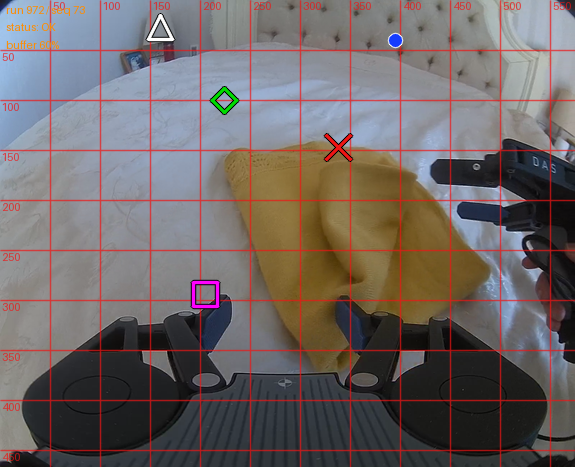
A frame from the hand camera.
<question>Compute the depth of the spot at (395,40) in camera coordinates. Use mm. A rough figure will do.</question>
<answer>I'd estimate 934 millimeters.</answer>
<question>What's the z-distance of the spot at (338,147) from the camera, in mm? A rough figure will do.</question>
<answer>368 millimeters, roughly.</answer>
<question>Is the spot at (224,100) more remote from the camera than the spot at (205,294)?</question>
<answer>Yes.</answer>
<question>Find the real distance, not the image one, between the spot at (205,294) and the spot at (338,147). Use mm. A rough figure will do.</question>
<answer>They're about 283 millimeters apart.</answer>
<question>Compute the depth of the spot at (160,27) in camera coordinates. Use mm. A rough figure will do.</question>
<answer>I'd estimate 1074 millimeters.</answer>
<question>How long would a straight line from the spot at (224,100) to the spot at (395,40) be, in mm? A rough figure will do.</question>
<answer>The distance is about 1052 millimeters.</answer>
